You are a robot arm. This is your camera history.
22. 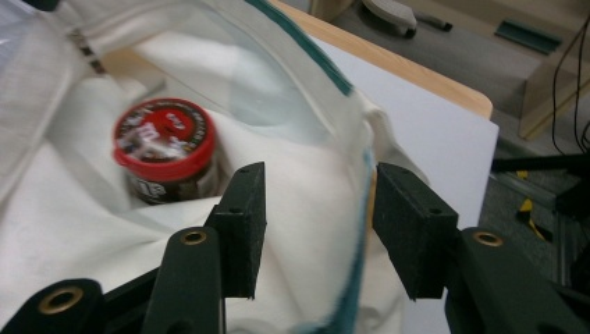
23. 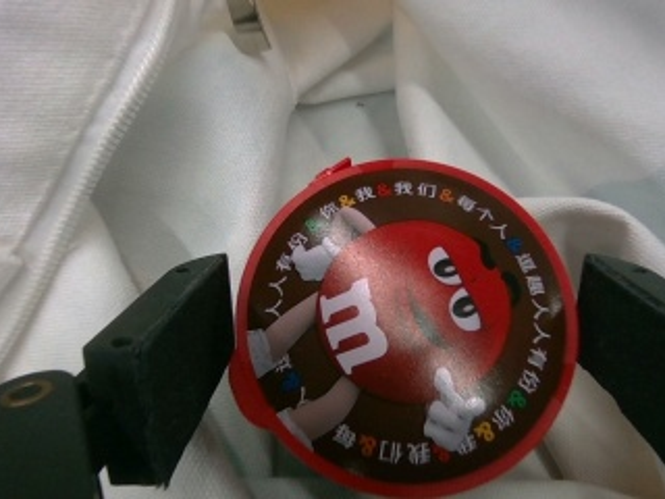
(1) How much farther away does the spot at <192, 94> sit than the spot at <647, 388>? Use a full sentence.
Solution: The spot at <192, 94> is farther from the camera than the spot at <647, 388> by 6.1 cm.
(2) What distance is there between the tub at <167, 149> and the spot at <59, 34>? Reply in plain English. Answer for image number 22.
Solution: Straight-line distance, the tub at <167, 149> to the spot at <59, 34>: 14.3 cm.
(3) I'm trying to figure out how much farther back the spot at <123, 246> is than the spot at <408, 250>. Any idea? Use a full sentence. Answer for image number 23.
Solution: Compared with the spot at <408, 250>, the spot at <123, 246> is farther from the lens by 4.1 cm.
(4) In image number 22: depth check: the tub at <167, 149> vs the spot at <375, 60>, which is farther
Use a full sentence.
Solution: Between the tub at <167, 149> and the spot at <375, 60>, the object deeper in the scene is the spot at <375, 60>.
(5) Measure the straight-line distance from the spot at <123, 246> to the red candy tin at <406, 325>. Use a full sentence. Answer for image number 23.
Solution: As the crow flies, the spot at <123, 246> to the red candy tin at <406, 325> is 8.4 cm.
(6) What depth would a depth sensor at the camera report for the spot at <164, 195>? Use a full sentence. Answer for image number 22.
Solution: The distance between the lens and the spot at <164, 195> is 20.8 cm.
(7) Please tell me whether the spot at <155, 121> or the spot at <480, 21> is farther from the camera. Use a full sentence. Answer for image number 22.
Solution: Between the spot at <155, 121> and the spot at <480, 21>, the greater distance from the camera belongs to the spot at <480, 21>.
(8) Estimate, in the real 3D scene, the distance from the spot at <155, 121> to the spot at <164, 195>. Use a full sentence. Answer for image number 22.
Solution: The straight-line distance between the spot at <155, 121> and the spot at <164, 195> is 5.1 cm.
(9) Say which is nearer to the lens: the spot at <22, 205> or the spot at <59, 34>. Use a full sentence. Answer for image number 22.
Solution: Of the spot at <22, 205> and the spot at <59, 34>, the lower depth value goes to the spot at <22, 205>.
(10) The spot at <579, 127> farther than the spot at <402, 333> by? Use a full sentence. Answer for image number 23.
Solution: Measured from the camera, the spot at <579, 127> sits behind the spot at <402, 333> by 4.3 cm.
